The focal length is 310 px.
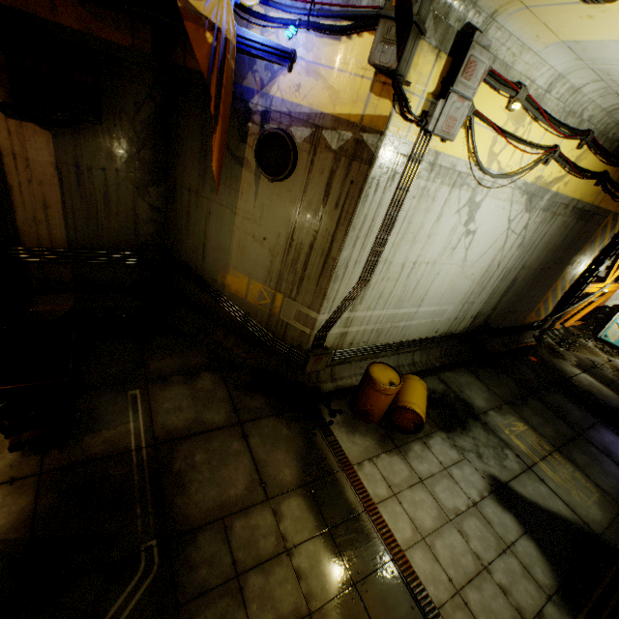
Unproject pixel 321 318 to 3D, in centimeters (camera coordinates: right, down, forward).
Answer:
(25, 19, 635)

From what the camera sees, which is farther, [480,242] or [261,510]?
[480,242]

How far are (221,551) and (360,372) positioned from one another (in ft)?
16.1

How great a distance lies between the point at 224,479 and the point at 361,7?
281 inches

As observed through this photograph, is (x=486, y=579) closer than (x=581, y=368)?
Yes

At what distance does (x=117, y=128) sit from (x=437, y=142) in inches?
228

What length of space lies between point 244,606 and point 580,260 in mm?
13707

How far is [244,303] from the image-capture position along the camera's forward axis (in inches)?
277

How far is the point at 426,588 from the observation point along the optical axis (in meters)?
4.64

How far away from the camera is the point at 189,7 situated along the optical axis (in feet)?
12.7

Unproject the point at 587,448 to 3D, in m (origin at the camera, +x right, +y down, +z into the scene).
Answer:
(7.49, 3.74, 8.34)

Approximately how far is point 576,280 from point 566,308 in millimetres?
2282

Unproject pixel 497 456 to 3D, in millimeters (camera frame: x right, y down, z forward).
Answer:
(4388, 3418, 7219)

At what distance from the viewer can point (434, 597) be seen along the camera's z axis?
4.57m

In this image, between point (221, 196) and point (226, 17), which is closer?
point (226, 17)

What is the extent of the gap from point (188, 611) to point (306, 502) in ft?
6.75

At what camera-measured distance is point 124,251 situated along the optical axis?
23.2 feet

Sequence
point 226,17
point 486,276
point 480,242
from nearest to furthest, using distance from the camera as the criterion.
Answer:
point 226,17, point 480,242, point 486,276

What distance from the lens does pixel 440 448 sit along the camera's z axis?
273 inches

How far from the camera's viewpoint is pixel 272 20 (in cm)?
454

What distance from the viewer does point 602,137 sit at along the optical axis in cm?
712

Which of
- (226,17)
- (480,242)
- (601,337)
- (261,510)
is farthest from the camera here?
(601,337)

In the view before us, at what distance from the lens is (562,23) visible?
4055mm
